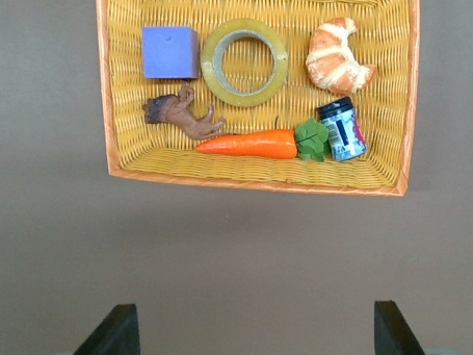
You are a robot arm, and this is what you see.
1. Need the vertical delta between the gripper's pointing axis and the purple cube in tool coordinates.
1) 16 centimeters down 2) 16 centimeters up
2
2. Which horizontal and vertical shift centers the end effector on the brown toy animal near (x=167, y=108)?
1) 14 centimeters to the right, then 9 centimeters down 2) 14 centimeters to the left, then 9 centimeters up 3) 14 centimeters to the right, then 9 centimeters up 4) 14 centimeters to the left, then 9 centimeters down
2
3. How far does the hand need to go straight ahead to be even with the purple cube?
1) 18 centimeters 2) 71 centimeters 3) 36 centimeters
3
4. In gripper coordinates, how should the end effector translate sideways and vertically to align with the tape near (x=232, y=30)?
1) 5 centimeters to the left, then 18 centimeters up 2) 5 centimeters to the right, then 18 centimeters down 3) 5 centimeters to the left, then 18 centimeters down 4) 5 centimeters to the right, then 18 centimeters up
1
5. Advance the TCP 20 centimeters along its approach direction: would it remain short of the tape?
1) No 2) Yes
2
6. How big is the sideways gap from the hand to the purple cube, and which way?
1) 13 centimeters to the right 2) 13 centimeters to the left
2
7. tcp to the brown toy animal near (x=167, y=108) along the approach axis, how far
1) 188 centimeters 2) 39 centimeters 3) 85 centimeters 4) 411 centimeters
2
